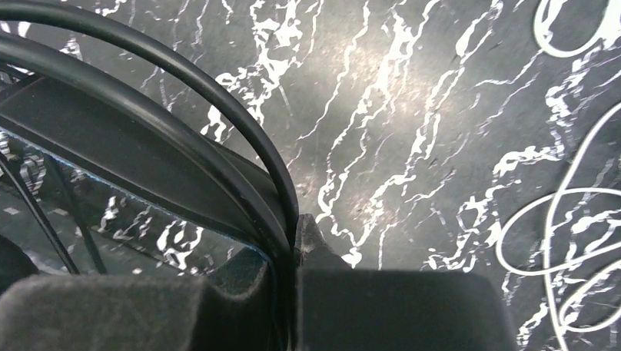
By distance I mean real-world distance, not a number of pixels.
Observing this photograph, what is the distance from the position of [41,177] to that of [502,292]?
1.690 feet

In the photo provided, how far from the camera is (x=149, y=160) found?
89 millimetres

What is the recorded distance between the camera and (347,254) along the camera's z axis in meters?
0.359

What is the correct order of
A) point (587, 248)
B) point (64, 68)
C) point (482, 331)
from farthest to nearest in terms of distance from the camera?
point (587, 248)
point (64, 68)
point (482, 331)

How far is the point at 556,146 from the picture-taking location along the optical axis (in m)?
0.323

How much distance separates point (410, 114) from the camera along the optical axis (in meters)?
0.321

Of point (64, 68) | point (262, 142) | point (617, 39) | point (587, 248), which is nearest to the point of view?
point (64, 68)

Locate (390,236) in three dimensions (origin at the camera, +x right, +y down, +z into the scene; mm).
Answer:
(85, 65, 352)

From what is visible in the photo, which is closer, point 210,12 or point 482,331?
point 482,331

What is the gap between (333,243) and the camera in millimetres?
357

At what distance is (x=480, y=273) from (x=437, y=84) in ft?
0.681

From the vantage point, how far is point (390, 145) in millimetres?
329

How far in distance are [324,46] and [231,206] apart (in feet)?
0.828

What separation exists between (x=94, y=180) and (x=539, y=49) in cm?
45.6

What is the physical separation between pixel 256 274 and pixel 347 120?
0.263m

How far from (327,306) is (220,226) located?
0.069 meters

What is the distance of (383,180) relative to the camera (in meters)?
0.338

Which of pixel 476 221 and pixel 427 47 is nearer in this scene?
pixel 427 47

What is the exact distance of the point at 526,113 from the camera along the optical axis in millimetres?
317

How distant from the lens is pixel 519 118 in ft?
1.044

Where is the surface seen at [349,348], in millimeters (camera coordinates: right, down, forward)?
(3, 15, 29)

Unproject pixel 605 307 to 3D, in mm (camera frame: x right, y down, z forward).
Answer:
(323, 145, 361)

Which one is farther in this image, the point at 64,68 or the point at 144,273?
the point at 144,273
